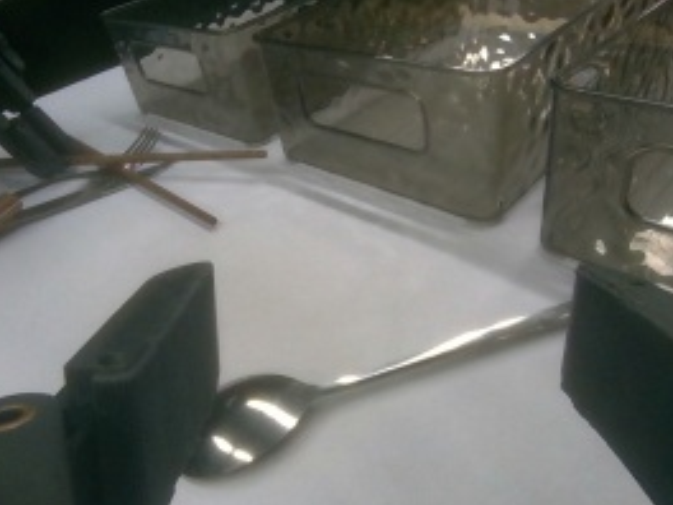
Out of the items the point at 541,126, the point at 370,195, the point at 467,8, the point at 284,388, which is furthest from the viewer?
the point at 467,8

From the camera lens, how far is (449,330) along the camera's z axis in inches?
8.62

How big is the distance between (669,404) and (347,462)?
0.123 metres

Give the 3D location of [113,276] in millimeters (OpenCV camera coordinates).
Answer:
(-113, 12, 280)

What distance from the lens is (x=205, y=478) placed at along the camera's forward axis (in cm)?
18.3

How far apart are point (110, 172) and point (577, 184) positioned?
0.289 m

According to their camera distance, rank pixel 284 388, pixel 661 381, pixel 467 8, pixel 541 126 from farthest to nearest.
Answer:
pixel 467 8 > pixel 541 126 > pixel 284 388 > pixel 661 381

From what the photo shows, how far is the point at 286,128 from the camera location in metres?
0.330

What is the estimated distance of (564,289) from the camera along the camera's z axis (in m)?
0.227

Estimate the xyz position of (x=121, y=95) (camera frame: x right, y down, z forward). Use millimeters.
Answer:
(-191, -139, 493)

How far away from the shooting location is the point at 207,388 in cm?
9.0

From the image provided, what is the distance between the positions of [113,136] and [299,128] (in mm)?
179

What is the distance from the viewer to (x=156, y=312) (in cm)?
7.8

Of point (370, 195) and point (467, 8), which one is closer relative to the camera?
point (370, 195)

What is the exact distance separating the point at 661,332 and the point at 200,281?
68 mm

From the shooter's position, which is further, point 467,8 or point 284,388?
point 467,8

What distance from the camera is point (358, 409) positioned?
19.6 cm

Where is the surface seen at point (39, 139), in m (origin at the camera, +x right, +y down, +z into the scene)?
(-0.192, -0.073, 0.359)

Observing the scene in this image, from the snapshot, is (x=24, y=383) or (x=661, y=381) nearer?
(x=661, y=381)

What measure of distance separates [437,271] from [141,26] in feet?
0.898

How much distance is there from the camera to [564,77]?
0.675ft

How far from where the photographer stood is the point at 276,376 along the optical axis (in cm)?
21.0

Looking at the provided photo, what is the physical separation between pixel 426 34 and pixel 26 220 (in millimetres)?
322
